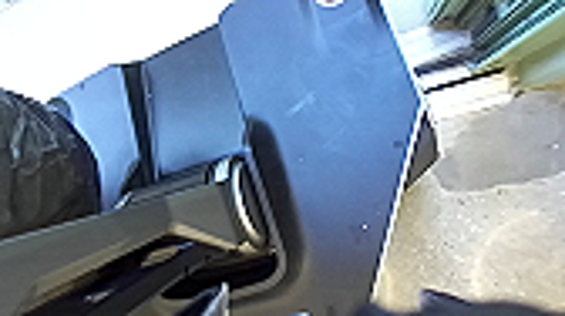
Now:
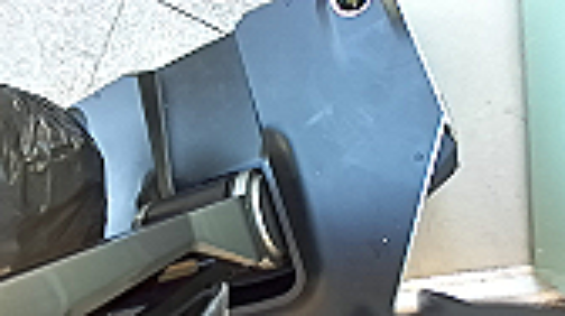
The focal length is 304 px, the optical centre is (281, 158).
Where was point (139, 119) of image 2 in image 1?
[123, 109]
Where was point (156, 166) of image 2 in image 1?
[140, 156]
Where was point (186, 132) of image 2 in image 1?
[171, 123]
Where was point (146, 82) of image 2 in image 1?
[132, 72]
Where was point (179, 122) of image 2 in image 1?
[164, 113]
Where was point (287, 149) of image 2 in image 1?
[270, 139]
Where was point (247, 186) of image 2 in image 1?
[227, 173]
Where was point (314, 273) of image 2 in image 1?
[296, 259]
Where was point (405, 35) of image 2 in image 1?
[384, 24]
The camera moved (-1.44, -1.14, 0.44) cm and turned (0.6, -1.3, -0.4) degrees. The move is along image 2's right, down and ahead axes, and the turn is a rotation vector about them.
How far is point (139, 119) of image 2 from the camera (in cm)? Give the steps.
Match in image 1: (123, 109)
Lens distortion: small
With the camera's turn undone = (123, 109) rotated by (-0.6, 1.3, 0.4) degrees = (132, 112)
Parallax in x = 132 - 139 = -7 px, too small to triangulate
Depth by eye ≈ 54.6 cm
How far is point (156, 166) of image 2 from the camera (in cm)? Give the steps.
Match in image 1: (140, 156)
Lens distortion: small
With the camera's turn undone = (140, 156) rotated by (-0.6, 1.3, 0.4) degrees = (148, 158)
Parallax in x = 148 - 156 = -8 px, too small to triangulate
Depth by eye ≈ 52.2 cm
